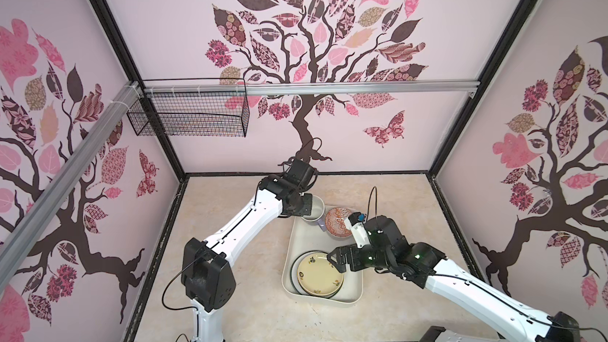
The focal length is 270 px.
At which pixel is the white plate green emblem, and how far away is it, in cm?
(295, 266), 91.7 cm
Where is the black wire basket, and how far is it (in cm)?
(153, 114), 98.3 cm
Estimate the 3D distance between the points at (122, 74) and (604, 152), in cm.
130.3
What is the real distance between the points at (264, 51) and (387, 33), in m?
0.390
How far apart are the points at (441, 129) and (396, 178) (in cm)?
27.0
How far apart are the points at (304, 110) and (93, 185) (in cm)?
73.7
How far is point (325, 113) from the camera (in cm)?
105.5
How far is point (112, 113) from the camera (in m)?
0.771
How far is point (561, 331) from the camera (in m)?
0.411
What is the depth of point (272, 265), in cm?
95.1
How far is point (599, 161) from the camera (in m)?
0.592
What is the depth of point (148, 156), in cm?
99.4
